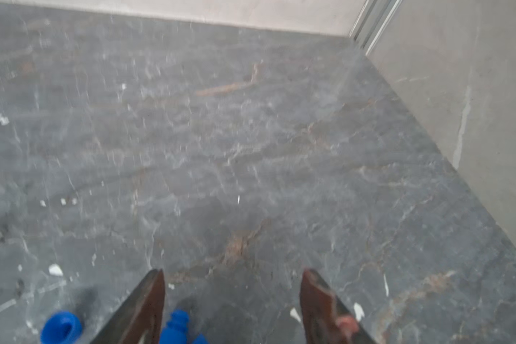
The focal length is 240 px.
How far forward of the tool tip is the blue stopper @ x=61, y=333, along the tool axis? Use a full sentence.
To be level with the blue stopper @ x=61, y=333, the gripper must still advance 13 millimeters.
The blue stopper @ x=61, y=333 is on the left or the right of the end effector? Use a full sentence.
For alignment with the blue stopper @ x=61, y=333, the direction of travel is left.
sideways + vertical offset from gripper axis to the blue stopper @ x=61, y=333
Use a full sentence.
To line the gripper up with the blue stopper @ x=61, y=333 in its own frame, it should move 98 millimeters to the left and 62 millimeters down.
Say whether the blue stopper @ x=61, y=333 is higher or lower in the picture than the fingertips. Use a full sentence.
In the picture, the blue stopper @ x=61, y=333 appears lower than the fingertips.
